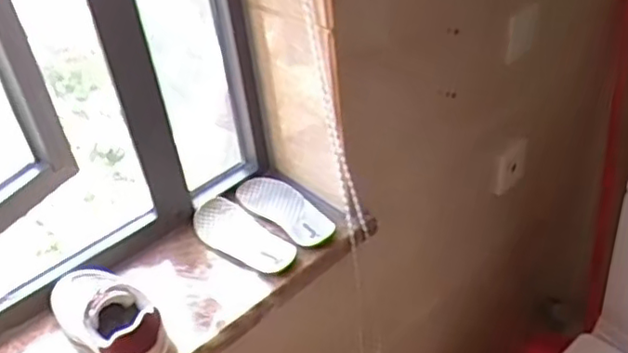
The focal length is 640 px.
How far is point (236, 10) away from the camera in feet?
2.757

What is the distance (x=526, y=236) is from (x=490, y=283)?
0.493 feet

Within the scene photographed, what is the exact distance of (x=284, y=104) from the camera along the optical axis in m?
0.889

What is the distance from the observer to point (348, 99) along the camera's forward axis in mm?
1332

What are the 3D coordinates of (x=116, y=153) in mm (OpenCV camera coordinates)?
(-278, -32, 900)

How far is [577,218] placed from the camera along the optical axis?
5.400 feet

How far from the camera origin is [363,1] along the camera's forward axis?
1.005 meters

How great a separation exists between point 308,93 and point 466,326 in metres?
1.057

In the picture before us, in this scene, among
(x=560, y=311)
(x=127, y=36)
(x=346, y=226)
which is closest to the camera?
(x=127, y=36)

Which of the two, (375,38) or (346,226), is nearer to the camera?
(346,226)

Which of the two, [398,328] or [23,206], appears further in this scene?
[398,328]

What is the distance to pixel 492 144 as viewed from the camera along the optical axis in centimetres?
131.8

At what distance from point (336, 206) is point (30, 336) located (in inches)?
16.35

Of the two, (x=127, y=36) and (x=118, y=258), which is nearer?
(x=127, y=36)

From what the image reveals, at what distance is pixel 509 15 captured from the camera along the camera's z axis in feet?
3.019

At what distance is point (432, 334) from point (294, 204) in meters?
0.886

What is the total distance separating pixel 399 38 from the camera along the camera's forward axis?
108.0 cm

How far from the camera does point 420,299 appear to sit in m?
1.594

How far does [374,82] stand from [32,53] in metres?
0.623

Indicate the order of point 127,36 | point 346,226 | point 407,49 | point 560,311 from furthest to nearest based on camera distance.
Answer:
point 560,311 → point 407,49 → point 346,226 → point 127,36

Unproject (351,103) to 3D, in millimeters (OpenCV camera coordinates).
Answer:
(79, -153, 1340)

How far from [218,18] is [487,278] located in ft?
3.474

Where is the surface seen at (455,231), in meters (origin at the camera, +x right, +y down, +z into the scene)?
(0.336, 0.131, 1.515)
